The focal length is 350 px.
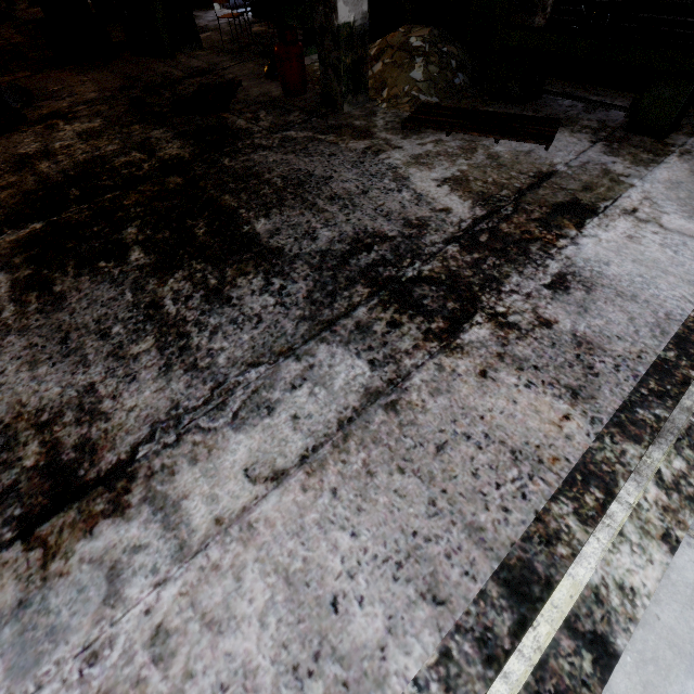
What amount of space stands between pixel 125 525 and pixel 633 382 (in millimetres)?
3282

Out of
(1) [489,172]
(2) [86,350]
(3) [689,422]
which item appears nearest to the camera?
(3) [689,422]

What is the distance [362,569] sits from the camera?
177 cm

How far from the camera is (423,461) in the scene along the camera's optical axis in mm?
2080

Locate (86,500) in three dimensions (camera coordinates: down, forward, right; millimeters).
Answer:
(912, 2062, -1550)

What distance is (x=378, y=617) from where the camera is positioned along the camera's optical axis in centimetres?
164

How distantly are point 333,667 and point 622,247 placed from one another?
12.5 ft

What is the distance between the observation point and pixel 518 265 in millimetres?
3090

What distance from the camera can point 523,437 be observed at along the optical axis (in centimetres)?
213

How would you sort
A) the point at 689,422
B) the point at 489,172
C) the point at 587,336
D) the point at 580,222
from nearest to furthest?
the point at 689,422, the point at 587,336, the point at 580,222, the point at 489,172

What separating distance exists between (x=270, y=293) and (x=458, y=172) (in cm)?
279

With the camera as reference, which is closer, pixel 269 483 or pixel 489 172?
pixel 269 483

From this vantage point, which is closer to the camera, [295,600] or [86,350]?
[295,600]

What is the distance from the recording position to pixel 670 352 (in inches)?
96.0

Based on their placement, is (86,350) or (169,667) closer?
(169,667)

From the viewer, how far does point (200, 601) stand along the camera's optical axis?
1727 millimetres

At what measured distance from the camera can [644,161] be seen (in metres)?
4.05

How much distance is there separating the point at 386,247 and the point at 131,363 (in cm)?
241

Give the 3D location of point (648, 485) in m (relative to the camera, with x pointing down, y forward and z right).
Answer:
(0.77, 1.93, 1.68)

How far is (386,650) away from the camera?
1572 mm

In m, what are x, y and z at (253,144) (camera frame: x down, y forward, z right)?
(-2.91, 5.00, -1.35)

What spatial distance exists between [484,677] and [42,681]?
78.0 inches

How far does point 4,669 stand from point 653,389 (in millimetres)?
3855
